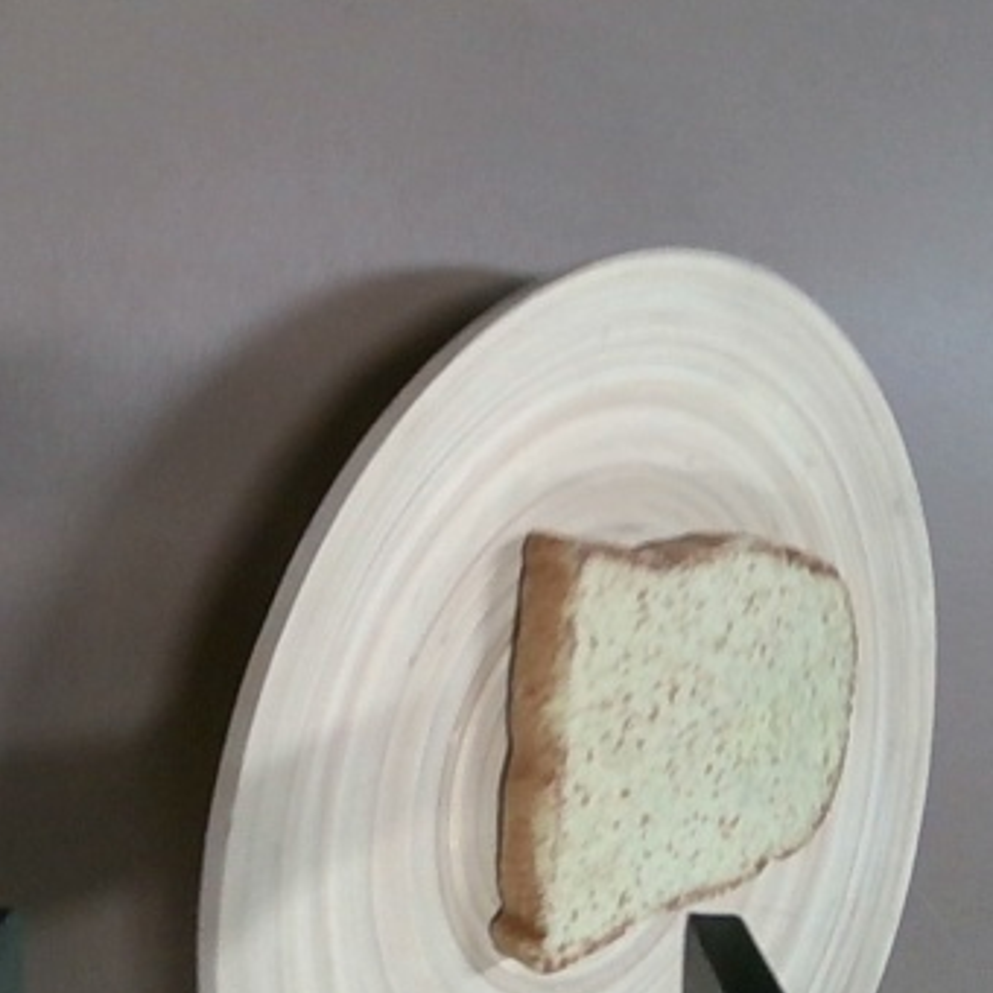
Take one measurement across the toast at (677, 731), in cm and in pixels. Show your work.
Physical size ≈ 11.1 cm
Endpoints: (666, 909), (690, 536)
Size in pixels = sqrt((690 - 666)^2 + (909 - 536)^2) = 374 px
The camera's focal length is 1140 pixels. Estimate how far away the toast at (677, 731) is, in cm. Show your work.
Distance = focal length * physical size / size in pixels = 1140 * 11.1 / 374 = 33.8 cm
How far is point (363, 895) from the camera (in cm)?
26.8
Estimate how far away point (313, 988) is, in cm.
25.1
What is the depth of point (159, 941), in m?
0.256
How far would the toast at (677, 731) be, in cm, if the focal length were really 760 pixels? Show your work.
Distance = focal length * physical size / size in pixels = 760 * 11.1 / 374 = 22.6 cm
